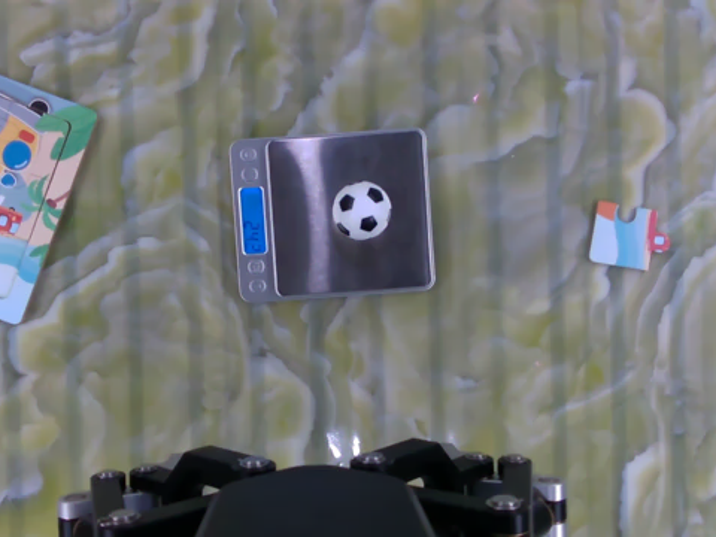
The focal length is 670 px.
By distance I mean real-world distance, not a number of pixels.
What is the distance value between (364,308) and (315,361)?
5.0cm

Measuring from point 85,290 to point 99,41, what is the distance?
0.545ft

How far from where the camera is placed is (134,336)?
1.460ft

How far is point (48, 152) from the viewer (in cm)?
43.6

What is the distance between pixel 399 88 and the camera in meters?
0.458

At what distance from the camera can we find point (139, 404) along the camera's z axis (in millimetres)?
446

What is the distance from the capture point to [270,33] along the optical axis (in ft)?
1.482

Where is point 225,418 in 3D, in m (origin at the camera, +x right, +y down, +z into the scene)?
(-0.089, 0.102, 0.451)

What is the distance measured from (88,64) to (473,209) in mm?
275

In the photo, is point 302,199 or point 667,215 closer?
point 302,199

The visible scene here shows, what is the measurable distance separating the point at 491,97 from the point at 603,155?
0.086 m

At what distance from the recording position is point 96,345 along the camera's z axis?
1.453 feet

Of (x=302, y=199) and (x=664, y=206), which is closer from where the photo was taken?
(x=302, y=199)

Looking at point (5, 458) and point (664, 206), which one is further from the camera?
point (664, 206)

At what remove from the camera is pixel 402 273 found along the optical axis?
44.7cm

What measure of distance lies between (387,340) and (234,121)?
7.09 inches

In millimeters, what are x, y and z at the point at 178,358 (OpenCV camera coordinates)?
(-121, 61, 447)

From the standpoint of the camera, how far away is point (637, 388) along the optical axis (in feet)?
1.547

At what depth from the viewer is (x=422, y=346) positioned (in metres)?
0.461

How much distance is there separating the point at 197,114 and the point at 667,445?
39.0 cm

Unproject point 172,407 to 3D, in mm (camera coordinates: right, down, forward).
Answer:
(-125, 94, 447)
